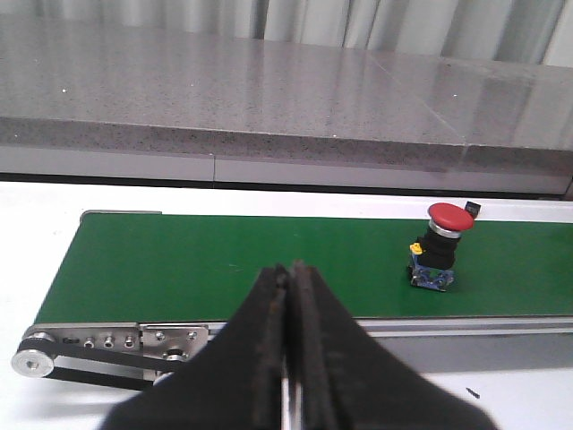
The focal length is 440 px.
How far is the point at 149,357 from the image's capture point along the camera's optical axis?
0.328 meters

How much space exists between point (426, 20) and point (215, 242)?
1.065 metres

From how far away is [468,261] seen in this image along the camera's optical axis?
0.447m

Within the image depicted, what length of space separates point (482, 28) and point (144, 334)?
1294 millimetres

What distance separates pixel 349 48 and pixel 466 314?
966 millimetres

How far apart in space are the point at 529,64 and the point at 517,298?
1110mm

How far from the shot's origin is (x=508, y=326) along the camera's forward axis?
388 millimetres

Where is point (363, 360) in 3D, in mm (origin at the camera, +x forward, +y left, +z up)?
(72, -12, -27)

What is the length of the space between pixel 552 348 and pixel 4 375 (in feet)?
1.673

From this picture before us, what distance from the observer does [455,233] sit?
38.1 centimetres

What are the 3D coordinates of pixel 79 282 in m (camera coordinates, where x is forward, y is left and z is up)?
(0.365, 0.171, -0.072)

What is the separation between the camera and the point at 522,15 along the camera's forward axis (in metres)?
1.248

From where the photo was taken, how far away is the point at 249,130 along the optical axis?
61.5 cm

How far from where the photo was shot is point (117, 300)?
0.351 metres

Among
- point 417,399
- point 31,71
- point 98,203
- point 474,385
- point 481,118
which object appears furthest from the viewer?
point 481,118

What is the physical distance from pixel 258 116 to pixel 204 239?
0.284 m

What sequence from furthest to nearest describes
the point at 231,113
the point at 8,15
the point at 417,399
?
the point at 8,15 > the point at 231,113 > the point at 417,399

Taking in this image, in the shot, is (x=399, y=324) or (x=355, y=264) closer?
(x=399, y=324)

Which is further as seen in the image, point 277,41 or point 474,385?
point 277,41

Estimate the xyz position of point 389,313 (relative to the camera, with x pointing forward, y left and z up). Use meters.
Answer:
(0.371, -0.086, -0.100)

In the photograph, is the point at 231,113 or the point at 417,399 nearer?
the point at 417,399

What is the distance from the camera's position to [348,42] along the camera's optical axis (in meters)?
1.213

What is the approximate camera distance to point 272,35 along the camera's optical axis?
1189mm
